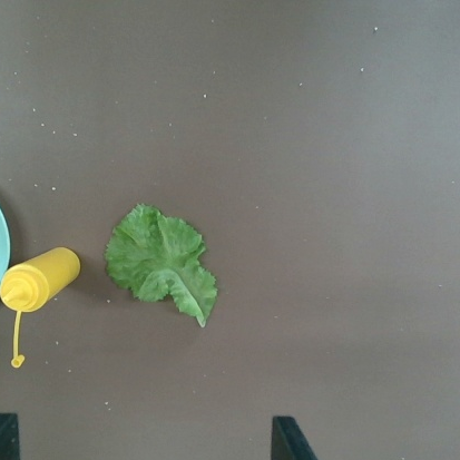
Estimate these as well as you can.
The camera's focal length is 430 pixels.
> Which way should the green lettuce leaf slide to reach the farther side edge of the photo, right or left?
Right.
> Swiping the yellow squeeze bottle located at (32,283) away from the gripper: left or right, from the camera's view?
Left.
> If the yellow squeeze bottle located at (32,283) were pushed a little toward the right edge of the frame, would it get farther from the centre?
No.
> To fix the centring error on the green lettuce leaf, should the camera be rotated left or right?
Left.
